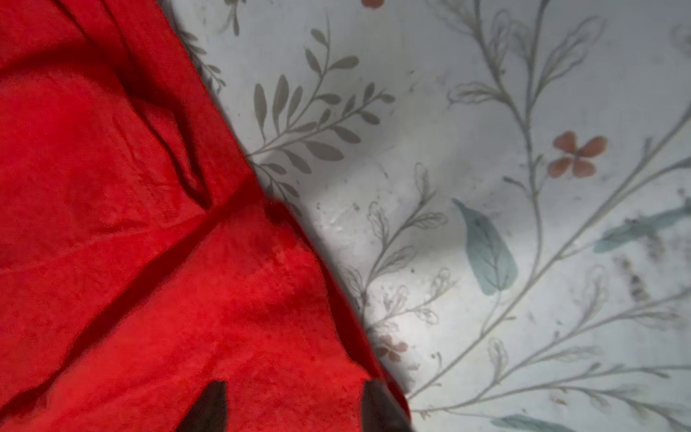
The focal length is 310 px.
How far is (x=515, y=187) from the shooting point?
0.109 metres

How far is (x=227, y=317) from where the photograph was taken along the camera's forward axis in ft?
0.441

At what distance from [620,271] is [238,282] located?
0.132m

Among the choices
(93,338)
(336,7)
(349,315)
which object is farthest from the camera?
(93,338)

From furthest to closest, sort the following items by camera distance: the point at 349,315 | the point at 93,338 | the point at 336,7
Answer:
the point at 93,338, the point at 349,315, the point at 336,7

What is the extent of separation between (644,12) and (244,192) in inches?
4.90

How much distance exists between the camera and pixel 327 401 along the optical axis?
14.0 cm

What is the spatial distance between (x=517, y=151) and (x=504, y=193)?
0.041 feet

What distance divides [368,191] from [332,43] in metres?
0.048

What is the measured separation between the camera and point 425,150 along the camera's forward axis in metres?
0.109

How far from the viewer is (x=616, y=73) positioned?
98 mm

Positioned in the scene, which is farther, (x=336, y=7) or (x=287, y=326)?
(x=287, y=326)

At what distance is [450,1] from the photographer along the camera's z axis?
9.6cm

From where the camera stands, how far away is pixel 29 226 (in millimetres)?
138

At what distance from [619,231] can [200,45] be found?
14.9 cm

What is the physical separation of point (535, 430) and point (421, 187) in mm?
101

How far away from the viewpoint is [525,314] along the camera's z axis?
0.120 metres

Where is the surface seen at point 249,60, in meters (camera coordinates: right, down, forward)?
(-0.035, -0.052, 0.107)

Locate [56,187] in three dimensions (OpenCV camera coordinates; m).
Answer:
(-0.137, -0.013, 0.128)

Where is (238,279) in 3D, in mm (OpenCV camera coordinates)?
(-46, 25, 128)

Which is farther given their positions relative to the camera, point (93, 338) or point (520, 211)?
point (93, 338)

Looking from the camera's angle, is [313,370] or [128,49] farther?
[313,370]

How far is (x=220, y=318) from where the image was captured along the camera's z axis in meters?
0.135
